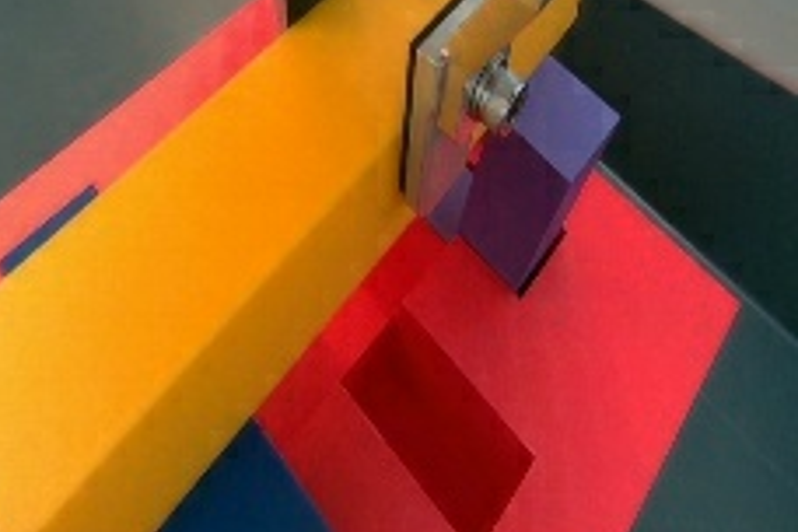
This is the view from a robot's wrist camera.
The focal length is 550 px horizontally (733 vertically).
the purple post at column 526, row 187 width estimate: 1.2 in
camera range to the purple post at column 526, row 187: 7.1 in
